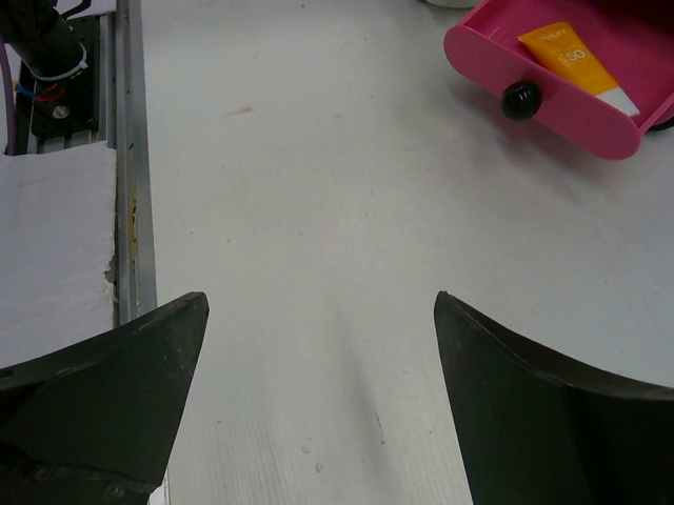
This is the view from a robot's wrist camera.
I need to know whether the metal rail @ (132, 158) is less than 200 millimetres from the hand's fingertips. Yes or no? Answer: no
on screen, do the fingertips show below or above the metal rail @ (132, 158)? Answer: below
